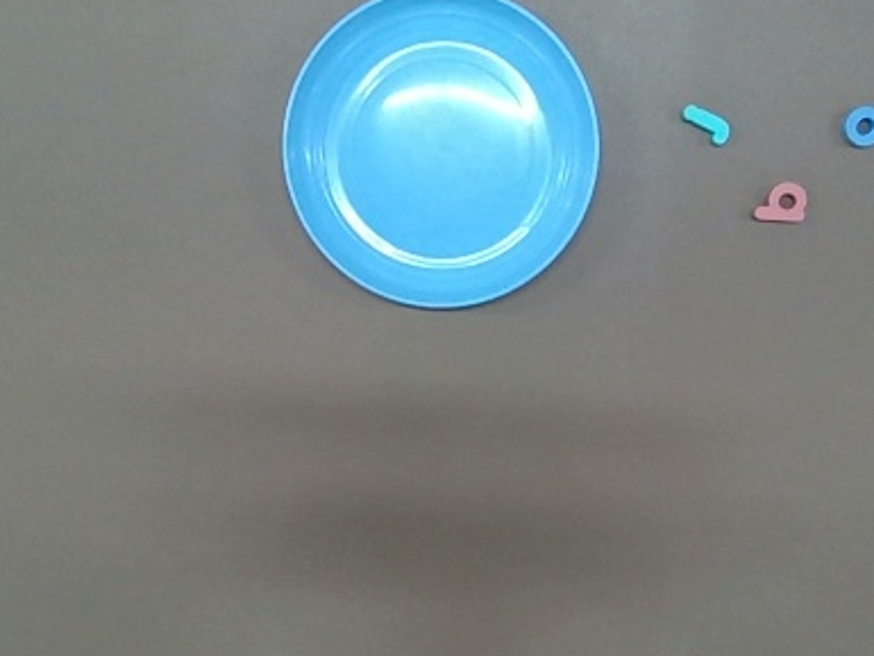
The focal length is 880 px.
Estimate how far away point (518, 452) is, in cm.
60.7
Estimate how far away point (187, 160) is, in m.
0.57
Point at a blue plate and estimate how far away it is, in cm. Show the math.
Pixel: (443, 114)
Edges: (284, 147), (598, 147)
Size in the image = 598 - 284 = 314 px
True size ~ 19.7 cm
Distance = focal length * true size / size in the image = 880 * 19.7 / 314 = 55.2 cm
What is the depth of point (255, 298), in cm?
59.0
